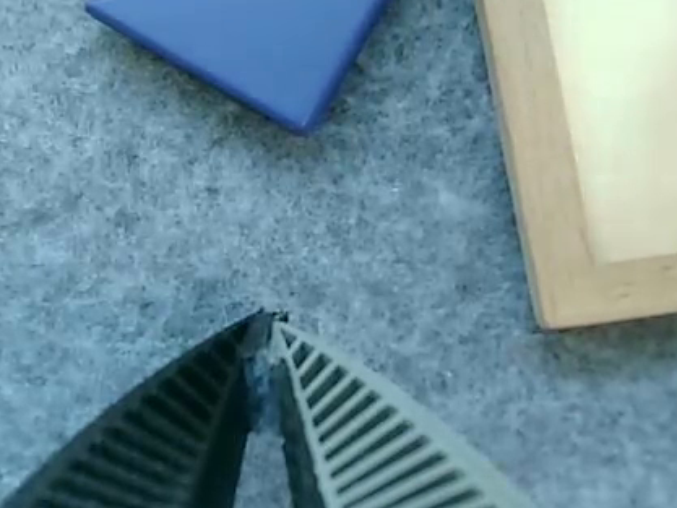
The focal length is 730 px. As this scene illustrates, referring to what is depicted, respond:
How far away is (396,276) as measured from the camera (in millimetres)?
132

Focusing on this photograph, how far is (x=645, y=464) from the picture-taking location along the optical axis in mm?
129

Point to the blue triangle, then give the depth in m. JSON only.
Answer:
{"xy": [275, 8], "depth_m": 0.125}

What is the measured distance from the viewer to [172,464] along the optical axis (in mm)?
95

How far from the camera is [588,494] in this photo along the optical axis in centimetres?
13.0

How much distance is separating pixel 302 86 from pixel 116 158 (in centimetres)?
3.9

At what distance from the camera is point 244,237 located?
0.440 ft

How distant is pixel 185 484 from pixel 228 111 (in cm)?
7.0

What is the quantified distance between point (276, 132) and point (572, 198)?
53mm

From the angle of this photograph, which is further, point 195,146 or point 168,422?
point 195,146

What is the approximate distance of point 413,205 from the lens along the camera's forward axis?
133mm

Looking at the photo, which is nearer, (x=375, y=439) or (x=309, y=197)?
(x=375, y=439)

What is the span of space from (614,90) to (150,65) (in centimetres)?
8.3

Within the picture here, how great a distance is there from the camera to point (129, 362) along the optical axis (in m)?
0.14

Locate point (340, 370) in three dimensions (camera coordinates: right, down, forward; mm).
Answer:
(0, 17, 110)

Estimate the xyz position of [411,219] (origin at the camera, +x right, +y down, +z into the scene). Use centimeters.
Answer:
(1.3, -0.6, 13.3)

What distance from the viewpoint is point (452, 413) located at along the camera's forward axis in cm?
13.1
